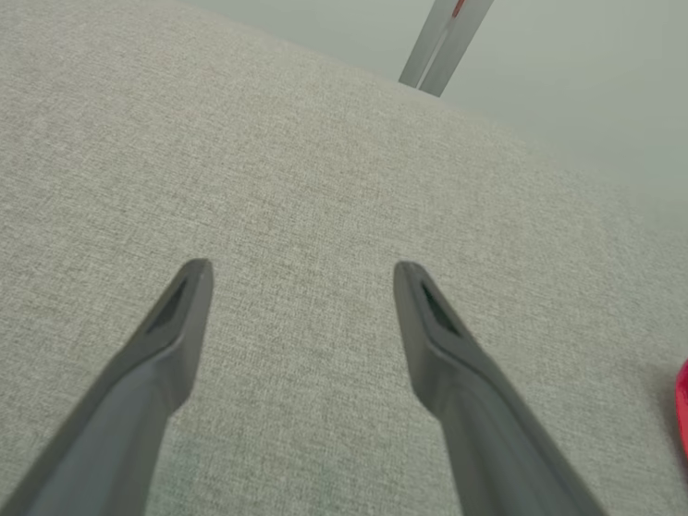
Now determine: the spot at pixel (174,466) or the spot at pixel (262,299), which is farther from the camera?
The spot at pixel (262,299).

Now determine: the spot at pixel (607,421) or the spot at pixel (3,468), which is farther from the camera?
The spot at pixel (607,421).

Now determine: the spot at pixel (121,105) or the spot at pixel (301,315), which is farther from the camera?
The spot at pixel (121,105).

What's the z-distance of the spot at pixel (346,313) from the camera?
19.9 centimeters.

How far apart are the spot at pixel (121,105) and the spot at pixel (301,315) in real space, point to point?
16.2 centimeters.

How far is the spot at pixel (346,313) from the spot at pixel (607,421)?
12.5 centimeters.

